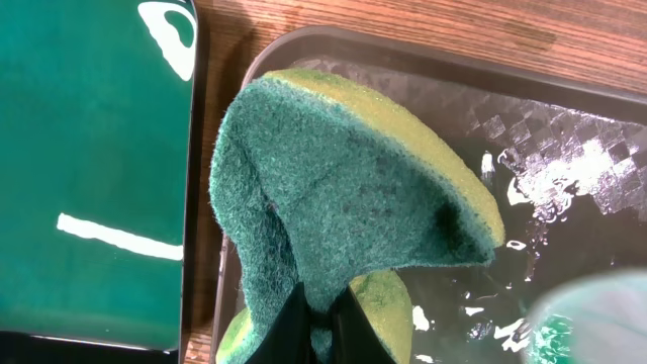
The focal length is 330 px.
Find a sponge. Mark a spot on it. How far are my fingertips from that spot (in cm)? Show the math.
Where the fingertips would meet: pixel (321, 299), depth ≈ 9.5 cm
Sponge: pixel (349, 198), depth ≈ 7.5 cm
Ahead = object depth - fingertip depth = 7.5 - 9.5 = -2.0 cm
Right of the fingertips ≈ 0.6 cm
Down from the fingertips ≈ -3.0 cm
Distance = √(ahead² + right² + down²) = √((-2.0)² + 0.6² + (-3.0)²) = 3.7 cm
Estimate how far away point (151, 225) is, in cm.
22.6
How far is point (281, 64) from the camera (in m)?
0.191
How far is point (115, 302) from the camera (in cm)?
24.5
